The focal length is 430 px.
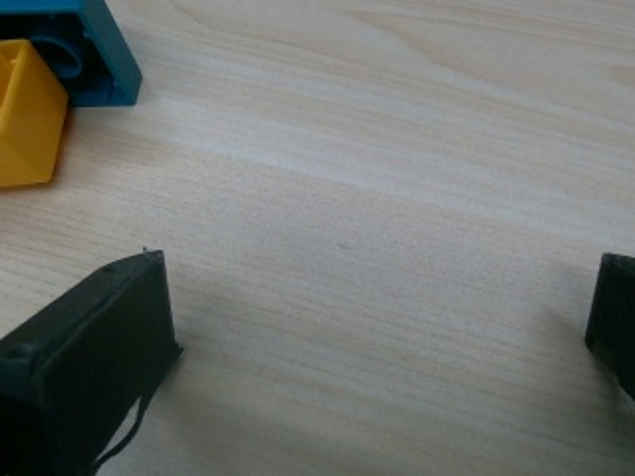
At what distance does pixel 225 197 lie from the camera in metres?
0.115

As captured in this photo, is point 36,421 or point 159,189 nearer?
point 36,421

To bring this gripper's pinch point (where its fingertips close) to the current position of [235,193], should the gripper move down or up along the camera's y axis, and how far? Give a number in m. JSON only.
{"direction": "up", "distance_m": 0.018}

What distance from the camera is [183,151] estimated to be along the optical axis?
0.404ft

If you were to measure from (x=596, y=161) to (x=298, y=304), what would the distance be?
9.1 centimetres

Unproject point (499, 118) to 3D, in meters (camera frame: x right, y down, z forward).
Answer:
(0.053, -0.035, 0.124)

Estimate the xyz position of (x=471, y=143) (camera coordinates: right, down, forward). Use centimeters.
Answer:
(4.4, -2.7, 12.0)

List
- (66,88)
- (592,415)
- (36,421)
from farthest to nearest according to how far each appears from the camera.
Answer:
(66,88)
(592,415)
(36,421)

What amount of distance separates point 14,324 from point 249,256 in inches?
2.16

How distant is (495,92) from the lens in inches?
5.05

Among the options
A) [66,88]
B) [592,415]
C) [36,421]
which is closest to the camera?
[36,421]

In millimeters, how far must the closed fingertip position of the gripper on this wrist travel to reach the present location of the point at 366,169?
26

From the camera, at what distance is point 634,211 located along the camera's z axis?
10.8 cm

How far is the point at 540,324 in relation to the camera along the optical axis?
96mm

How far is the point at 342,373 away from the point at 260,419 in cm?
1.9

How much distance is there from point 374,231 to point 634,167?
0.247ft

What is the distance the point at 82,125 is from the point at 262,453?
10.4 cm

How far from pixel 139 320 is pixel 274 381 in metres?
0.034

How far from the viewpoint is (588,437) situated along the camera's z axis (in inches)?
3.34

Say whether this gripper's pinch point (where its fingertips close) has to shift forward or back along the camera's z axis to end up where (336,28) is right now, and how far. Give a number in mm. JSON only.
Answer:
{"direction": "forward", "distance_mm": 32}

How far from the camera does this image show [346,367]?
3.70 inches

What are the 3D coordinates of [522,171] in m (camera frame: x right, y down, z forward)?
(0.056, -0.018, 0.115)

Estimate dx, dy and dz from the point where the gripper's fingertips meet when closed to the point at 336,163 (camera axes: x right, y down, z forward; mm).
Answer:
(-10, -27, 7)

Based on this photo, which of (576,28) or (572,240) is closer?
(572,240)

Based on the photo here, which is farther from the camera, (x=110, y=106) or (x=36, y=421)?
(x=110, y=106)

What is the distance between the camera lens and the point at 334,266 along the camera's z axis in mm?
105

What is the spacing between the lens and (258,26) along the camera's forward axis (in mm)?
146
